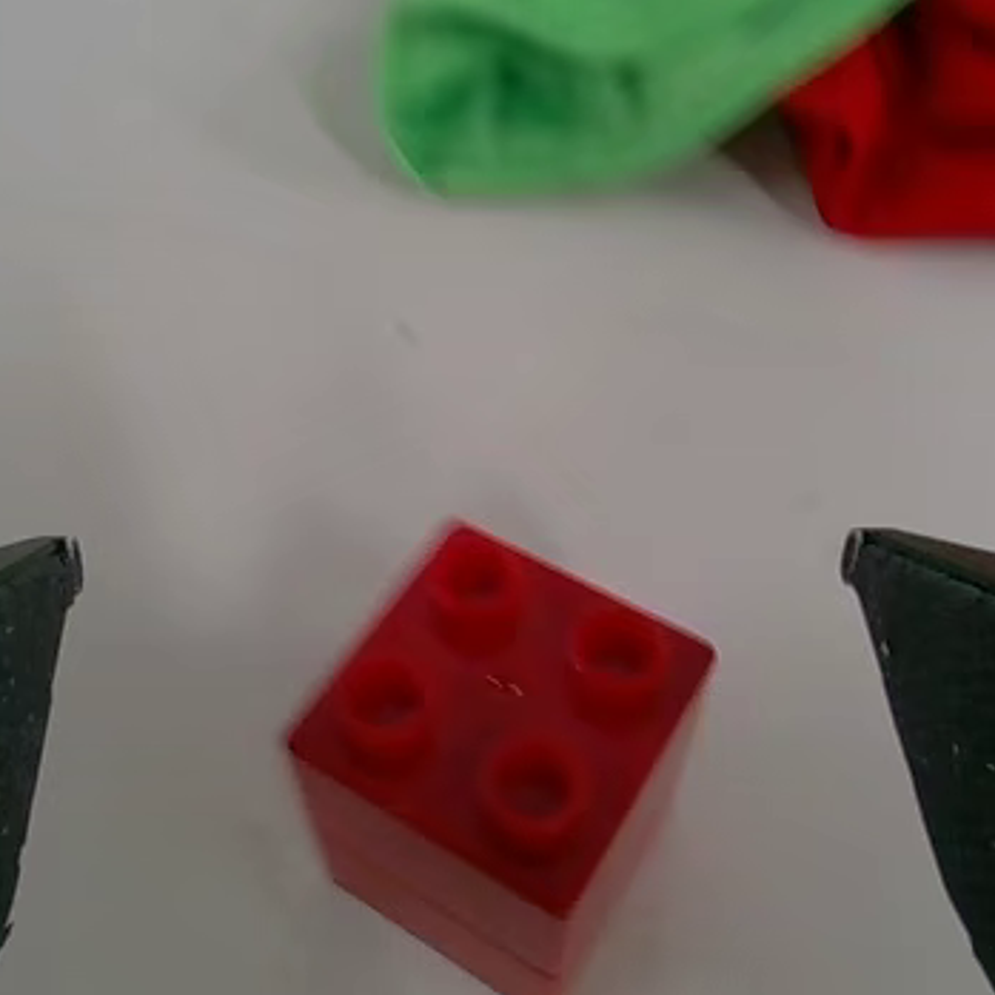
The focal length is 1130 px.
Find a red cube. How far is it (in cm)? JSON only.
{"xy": [491, 748], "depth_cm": 11.1}
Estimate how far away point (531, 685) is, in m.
0.117
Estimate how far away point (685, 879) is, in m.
0.131
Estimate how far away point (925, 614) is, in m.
0.091
